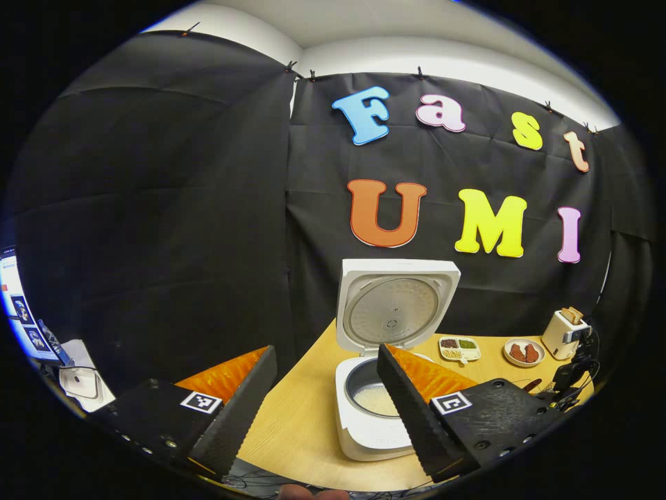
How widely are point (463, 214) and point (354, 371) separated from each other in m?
0.77

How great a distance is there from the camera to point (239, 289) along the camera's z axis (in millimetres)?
758

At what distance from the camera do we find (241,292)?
76.5 cm

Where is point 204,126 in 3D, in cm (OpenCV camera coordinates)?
(-42.0, -46.0, 52.4)

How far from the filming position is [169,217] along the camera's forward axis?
511mm

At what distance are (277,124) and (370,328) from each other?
3.078ft

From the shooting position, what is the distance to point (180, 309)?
556mm

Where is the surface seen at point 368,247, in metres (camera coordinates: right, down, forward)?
(0.144, -0.011, 0.902)

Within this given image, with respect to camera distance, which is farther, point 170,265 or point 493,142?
point 493,142

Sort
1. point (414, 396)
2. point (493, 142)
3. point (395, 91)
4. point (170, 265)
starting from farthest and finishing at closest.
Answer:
point (395, 91) > point (493, 142) > point (170, 265) > point (414, 396)

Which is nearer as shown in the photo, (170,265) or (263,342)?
(170,265)

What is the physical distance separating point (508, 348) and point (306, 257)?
0.93 metres

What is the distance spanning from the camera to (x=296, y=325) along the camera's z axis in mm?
1023

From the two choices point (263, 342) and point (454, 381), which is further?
point (263, 342)

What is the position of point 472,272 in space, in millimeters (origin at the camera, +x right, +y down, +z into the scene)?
(574, 104, 782)

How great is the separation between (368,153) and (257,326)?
934 millimetres

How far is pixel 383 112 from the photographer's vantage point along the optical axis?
2.548 ft

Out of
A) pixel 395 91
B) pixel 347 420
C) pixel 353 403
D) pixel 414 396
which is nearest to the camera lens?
pixel 414 396

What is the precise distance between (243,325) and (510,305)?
3.813ft

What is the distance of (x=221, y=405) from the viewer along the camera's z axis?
0.205ft

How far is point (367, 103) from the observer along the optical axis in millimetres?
786

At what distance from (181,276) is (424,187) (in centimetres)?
94.3

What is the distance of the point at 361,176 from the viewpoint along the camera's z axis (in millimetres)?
862
